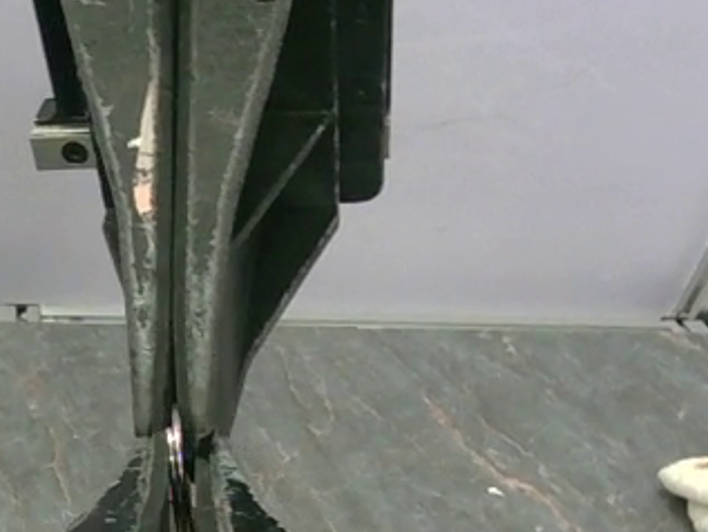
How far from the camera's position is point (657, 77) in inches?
33.21

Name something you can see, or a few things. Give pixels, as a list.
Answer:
- keyring (175, 470)

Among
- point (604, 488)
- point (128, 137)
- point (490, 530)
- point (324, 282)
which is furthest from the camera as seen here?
point (324, 282)

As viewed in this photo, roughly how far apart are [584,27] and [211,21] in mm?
686

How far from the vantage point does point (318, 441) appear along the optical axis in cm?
66.0

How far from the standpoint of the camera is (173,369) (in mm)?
152

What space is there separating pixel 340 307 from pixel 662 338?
0.28 meters

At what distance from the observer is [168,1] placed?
160 mm

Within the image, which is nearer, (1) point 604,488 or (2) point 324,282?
(1) point 604,488

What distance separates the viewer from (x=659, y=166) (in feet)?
2.94

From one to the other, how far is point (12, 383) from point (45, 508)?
0.389ft

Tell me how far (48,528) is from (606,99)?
22.22 inches

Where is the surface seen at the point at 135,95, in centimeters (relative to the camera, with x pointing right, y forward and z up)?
(-3.6, 15.5, 2.7)

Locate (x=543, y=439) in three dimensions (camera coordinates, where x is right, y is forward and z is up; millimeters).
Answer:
(134, 727, -128)

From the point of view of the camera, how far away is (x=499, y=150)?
84.0 cm

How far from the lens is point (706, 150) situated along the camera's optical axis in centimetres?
90.3

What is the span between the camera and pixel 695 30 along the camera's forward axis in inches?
32.60
